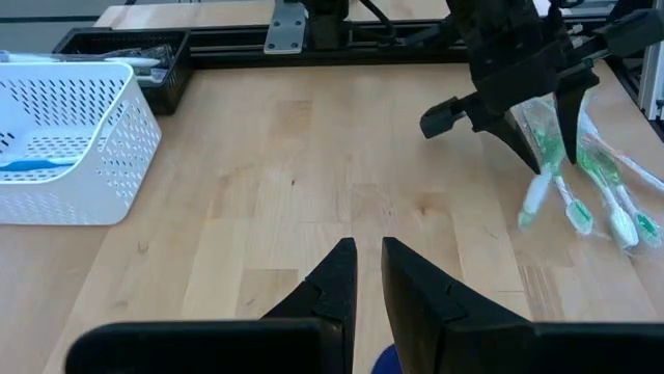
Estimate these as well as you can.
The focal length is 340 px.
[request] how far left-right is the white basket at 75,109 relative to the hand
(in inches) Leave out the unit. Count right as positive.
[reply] -11.8
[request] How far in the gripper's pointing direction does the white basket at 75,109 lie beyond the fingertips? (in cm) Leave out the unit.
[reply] 27.9
